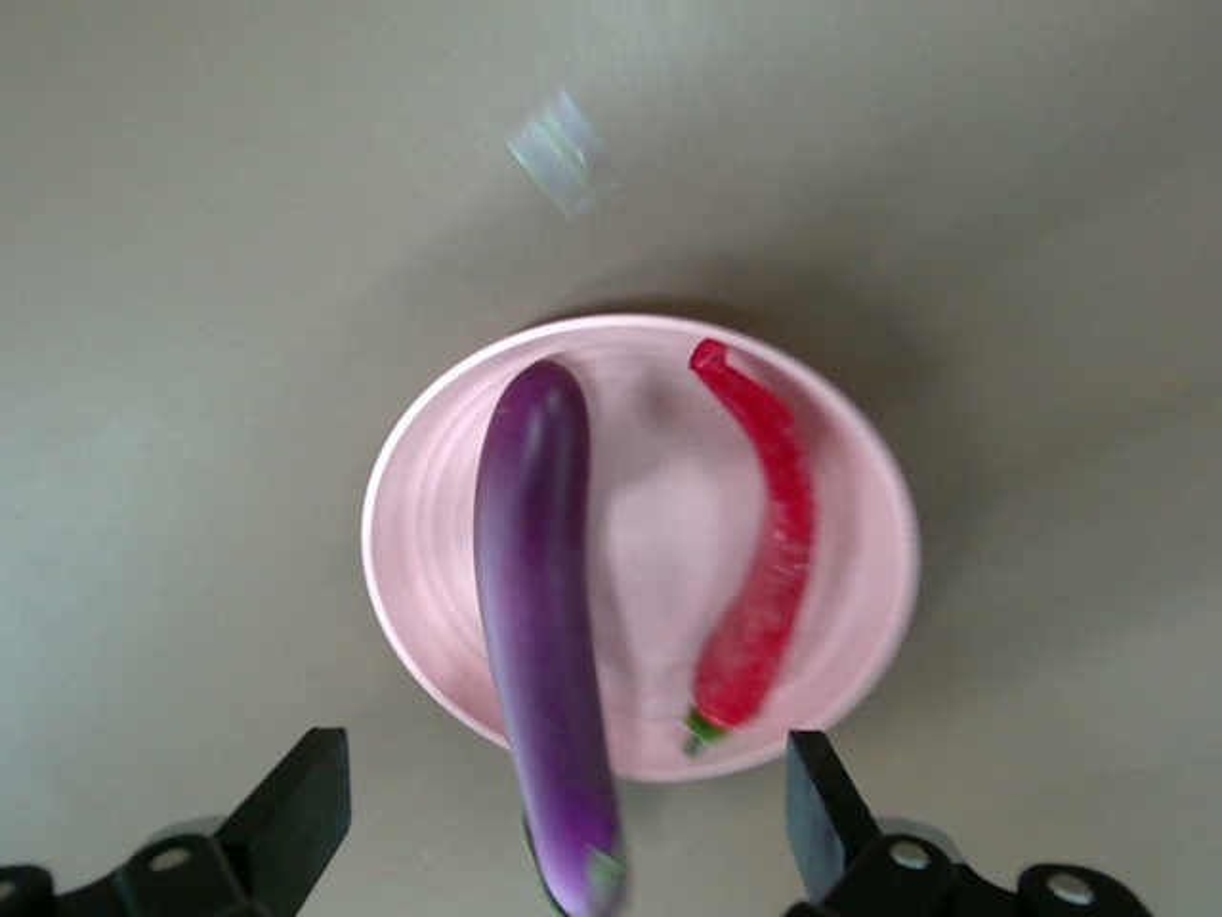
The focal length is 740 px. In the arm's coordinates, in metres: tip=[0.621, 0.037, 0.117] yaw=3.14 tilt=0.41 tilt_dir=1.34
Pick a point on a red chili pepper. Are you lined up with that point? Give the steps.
Red chili pepper: pixel (768, 554)
Spot straight below the gripper: (619, 481)
Error right in the picture ≈ 0.054 m
Error up in the picture ≈ -0.019 m
Picture right, in the arm's axes = (cos(yaw), sin(yaw)) = (cos(3.14), sin(3.14)) = (-1.000, 0.002)
Picture up, in the arm's axes = (-sin(yaw), cos(yaw)) = (-0.002, -1.000)
Move = error right * picture right + error up * picture up = 0.054 * (-1.000, 0.002) + (-0.019) * (-0.002, -1.000) = (-0.054, 0.019) m
Target = tip + move = (0.621, 0.037) + (-0.054, 0.019) = (0.567, 0.056) m
Distance to move = sqrt((-0.054)^2 + 0.019^2) = 0.057 m
Lined up (within 0.02 m)? 0.057 >= 0.02, so no
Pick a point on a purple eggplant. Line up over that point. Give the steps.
Purple eggplant: pixel (543, 612)
Spot straight below the gripper: (619, 481)
Error right in the picture ≈ -0.024 m
Error up in the picture ≈ -0.032 m
Picture right, in the arm's axes = (cos(yaw), sin(yaw)) = (cos(3.14), sin(3.14)) = (-1.000, 0.002)
Picture up, in the arm's axes = (-sin(yaw), cos(yaw)) = (-0.002, -1.000)
Move = error right * picture right + error up * picture up = -0.024 * (-1.000, 0.002) + (-0.032) * (-0.002, -1.000) = (0.024, 0.032) m
Target = tip + move = (0.621, 0.037) + (0.024, 0.032) = (0.645, 0.069) m
Distance to move = sqrt(0.024^2 + 0.032^2) = 0.040 m
Lined up before moving (within 0.02 m)? 0.040 >= 0.02, so no
